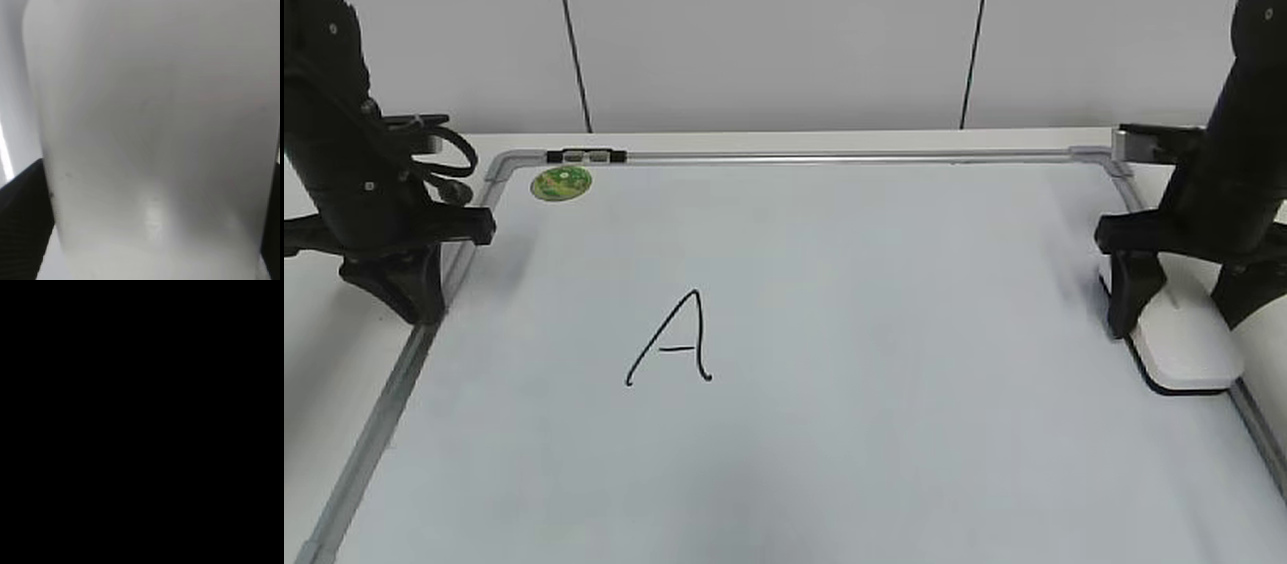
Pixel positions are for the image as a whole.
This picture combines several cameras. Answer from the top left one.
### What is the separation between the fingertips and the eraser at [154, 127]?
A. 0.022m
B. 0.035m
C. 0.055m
B

